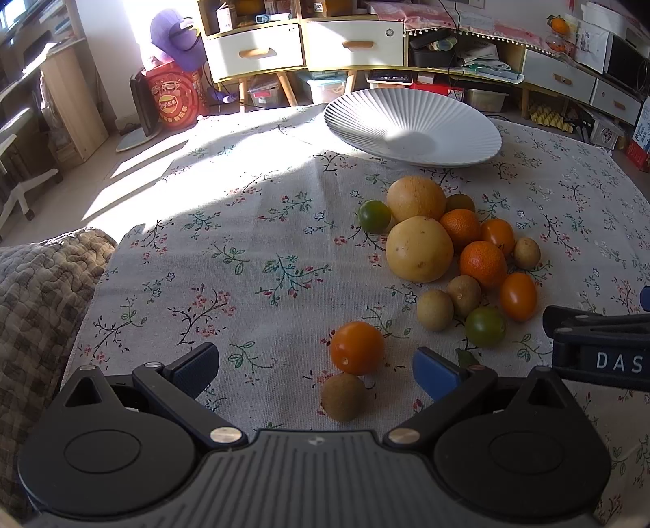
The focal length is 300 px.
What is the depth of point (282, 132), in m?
0.351
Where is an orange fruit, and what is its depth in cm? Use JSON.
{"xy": [482, 261], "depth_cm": 18.8}
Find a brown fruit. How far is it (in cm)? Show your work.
Location: (344, 391)
Edges: (321, 397), (364, 397)
Size in pixels = 364 − 321 = 43 px
True size ≈ 2.3 cm
Distance from the camera = focal length × true size ÷ size in pixels = 300 × 2.3 ÷ 43 = 16.0 cm
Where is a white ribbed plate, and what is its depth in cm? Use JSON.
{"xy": [416, 127], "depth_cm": 34.3}
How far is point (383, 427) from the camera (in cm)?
15.5
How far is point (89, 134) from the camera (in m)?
1.202
